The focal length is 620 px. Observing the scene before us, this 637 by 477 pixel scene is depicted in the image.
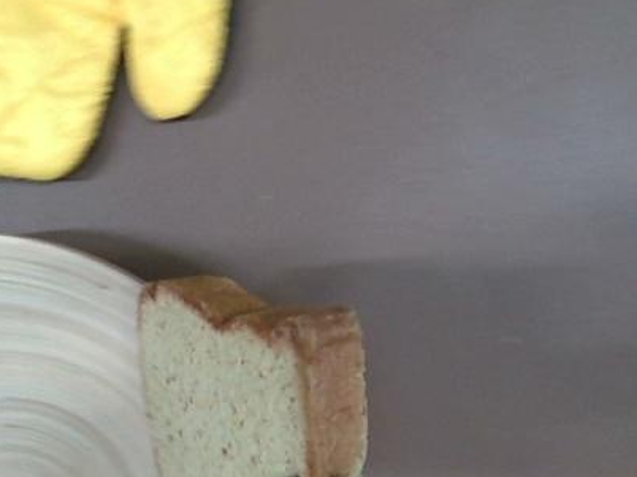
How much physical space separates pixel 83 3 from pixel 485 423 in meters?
0.28

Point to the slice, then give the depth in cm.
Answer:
(257, 404), 16.0 cm

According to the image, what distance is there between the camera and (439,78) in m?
0.31

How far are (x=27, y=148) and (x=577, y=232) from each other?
10.66 inches

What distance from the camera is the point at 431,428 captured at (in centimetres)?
31.2

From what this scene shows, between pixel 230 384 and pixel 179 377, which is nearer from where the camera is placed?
pixel 230 384

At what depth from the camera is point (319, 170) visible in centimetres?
31.1

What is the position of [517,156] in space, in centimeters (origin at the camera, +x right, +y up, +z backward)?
(10.0, 4.1, -30.6)

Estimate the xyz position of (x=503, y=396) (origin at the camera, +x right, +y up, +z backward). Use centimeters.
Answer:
(9.6, -8.3, -30.9)

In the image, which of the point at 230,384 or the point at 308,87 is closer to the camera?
the point at 230,384

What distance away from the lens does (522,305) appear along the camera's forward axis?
0.31 meters

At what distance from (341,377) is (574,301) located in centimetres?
20.3

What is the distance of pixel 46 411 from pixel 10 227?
0.10 m

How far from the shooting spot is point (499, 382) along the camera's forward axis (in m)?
0.31

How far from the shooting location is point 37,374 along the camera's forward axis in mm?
293

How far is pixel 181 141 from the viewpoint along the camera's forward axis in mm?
314

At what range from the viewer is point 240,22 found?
0.31m
